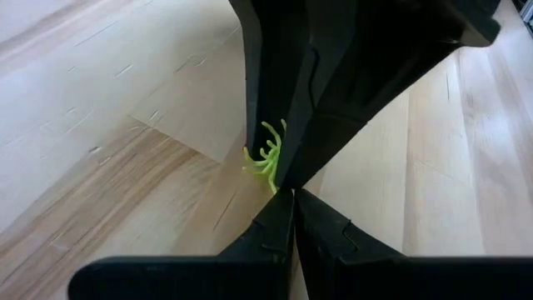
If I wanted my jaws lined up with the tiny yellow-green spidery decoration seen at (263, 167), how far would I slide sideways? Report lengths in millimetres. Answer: 12 mm to the left
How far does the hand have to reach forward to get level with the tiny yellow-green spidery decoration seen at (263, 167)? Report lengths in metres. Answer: 0.008 m
